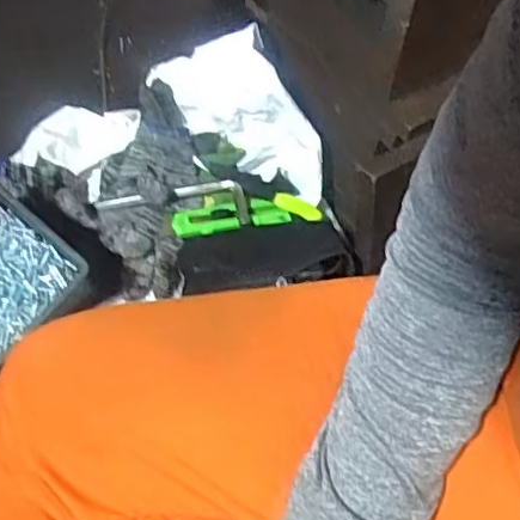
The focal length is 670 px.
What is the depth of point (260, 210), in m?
0.695
